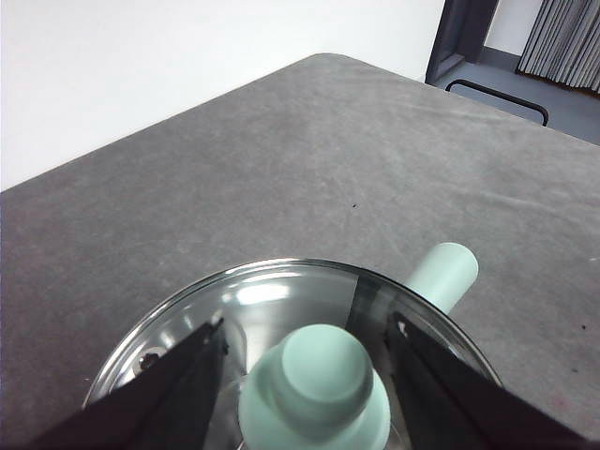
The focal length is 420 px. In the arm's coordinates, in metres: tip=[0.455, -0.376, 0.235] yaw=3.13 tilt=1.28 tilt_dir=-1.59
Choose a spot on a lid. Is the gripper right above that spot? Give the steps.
Lid: at (265, 299)
Spot straight below the gripper: (309, 347)
Gap right in the picture ≈ -0.020 m
Gap up in the picture ≈ 0.068 m
Picture right, in the arm's axes = (cos(yaw), sin(yaw)) = (cos(3.13), sin(3.13)) = (-1.000, 0.012)
Picture up, in the arm's axes = (-sin(yaw), cos(yaw)) = (-0.012, -1.000)
Move = gap right × picture right + gap up × picture up = -0.020 × (-1.000, 0.012) + 0.068 × (-0.012, -1.000) = (0.019, -0.068) m
Target = tip + move = (0.455, -0.376) + (0.019, -0.068) = (0.474, -0.444) m
Distance to move = √(0.019² + (-0.068)²) = 0.071 m
Lined up (within 0.02 m)? 0.071 ≥ 0.02, so no
